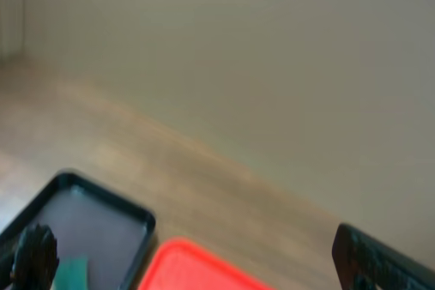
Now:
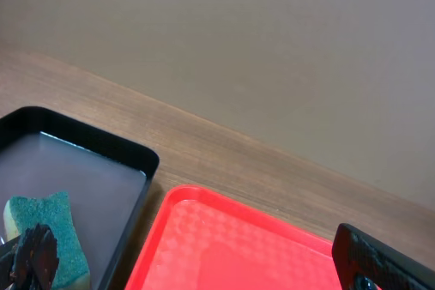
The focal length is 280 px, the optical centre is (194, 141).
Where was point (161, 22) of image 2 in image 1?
[177, 74]
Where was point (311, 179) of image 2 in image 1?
[293, 222]
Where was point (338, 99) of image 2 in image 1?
[331, 157]
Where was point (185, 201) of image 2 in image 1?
[173, 252]
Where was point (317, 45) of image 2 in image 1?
[316, 113]
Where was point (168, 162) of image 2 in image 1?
[168, 210]
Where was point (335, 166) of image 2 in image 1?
[322, 206]
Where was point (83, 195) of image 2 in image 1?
[98, 249]
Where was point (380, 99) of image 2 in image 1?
[369, 164]
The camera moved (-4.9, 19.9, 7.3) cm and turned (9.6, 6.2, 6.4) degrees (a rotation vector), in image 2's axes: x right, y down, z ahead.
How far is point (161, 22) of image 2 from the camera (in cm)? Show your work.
Match in image 1: (177, 74)
Lens distortion: small
With the camera's turn undone = (177, 74) rotated by (-9.6, -6.2, -6.4) degrees = (142, 125)
Parallax in y = 125 - 22 = 103 px
Pixels from centre = 125 - 141 = -16 px
Depth = (focal length * move down - pixels from centre * move ahead) / parallax = (280 * 19.9 - (-16) * 7.3) / 103 = (5572 - (-116.8)) / 103 = 5688.8 / 103 = 55.2 cm
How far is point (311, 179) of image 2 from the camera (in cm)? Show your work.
Match in image 1: (293, 222)
Lens distortion: small
With the camera's turn undone = (293, 222) rotated by (-9.6, -6.2, -6.4) degrees = (276, 261)
Parallax in y = 261 - 179 = 82 px
Pixels from centre = 261 - 141 = 120 px
Depth = (focal length * move down - pixels from centre * move ahead) / parallax = (280 * 19.9 - 120 * 7.3) / 82 = (5572 - 876) / 82 = 4696 / 82 = 57.3 cm
